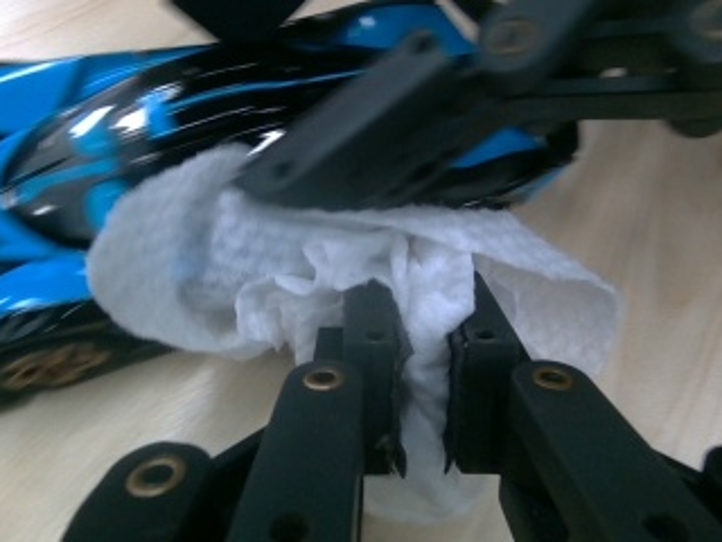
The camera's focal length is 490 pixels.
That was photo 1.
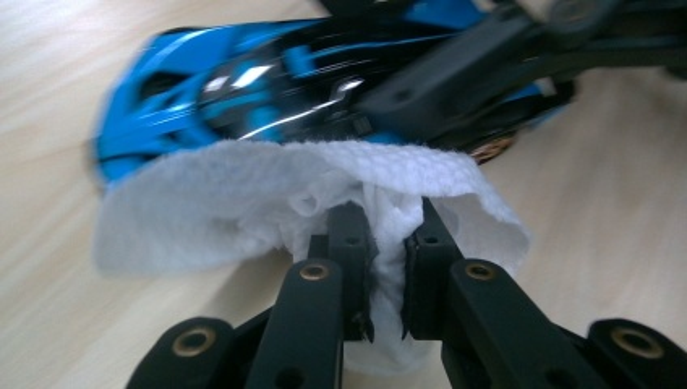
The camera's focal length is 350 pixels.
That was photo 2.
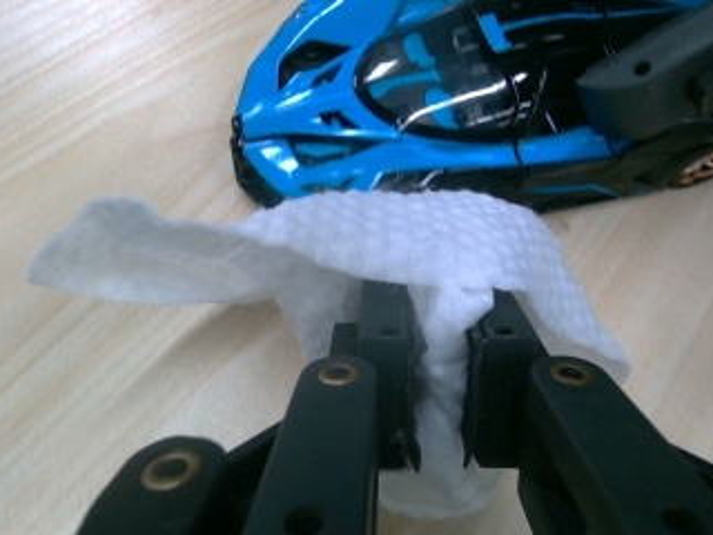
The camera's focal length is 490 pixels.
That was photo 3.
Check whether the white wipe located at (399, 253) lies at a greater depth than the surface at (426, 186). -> No.
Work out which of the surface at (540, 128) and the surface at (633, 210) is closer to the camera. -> surface at (540, 128)
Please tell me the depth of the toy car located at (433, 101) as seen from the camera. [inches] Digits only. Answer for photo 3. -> 4.5
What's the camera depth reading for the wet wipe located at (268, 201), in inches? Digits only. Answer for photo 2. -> 3.1
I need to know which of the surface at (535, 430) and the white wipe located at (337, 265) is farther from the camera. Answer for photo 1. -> white wipe located at (337, 265)
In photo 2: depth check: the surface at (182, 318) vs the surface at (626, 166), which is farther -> surface at (626, 166)
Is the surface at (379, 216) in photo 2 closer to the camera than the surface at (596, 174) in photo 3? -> Yes.
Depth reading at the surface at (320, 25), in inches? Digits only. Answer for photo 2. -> 4.3
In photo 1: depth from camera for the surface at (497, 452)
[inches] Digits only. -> 2.7
